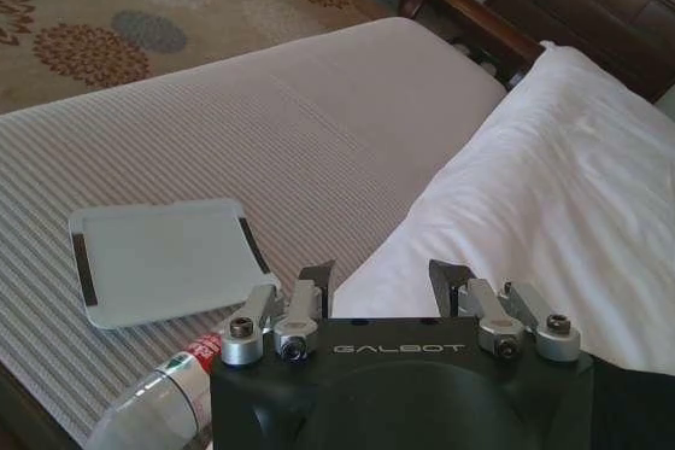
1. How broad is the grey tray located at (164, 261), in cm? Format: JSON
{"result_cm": 18.8}
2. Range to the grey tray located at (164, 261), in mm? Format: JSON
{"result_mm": 497}
